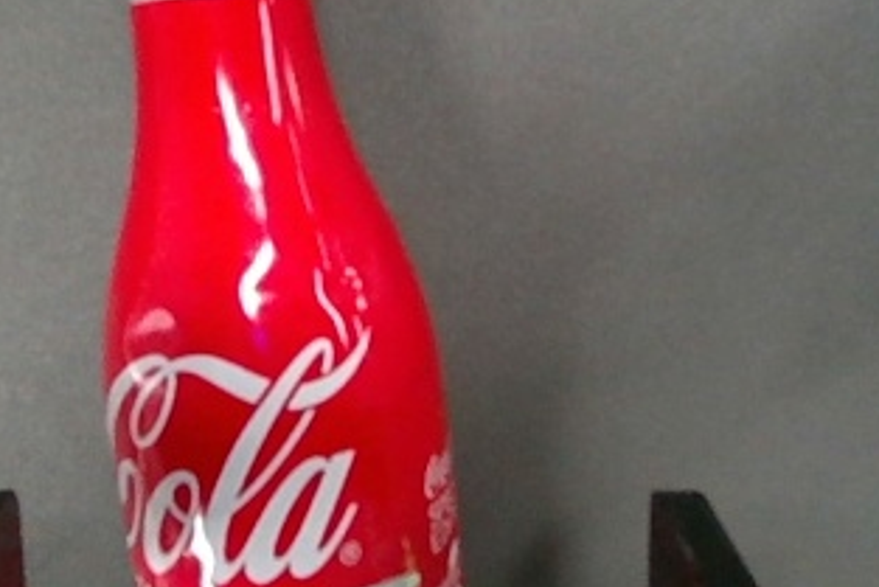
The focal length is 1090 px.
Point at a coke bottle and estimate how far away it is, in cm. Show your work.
Pixel: (276, 414)
Opposite edges: (105, 356), (428, 314)
Size in pixels = √((428 − 105)² + (356 − 314)²) = 326 px
True size ≈ 4.7 cm
Distance from the camera = focal length × true size / size in pixels = 1090 × 4.7 / 326 = 15.7 cm
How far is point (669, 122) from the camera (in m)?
0.187
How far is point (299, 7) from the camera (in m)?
0.158
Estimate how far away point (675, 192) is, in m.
0.188
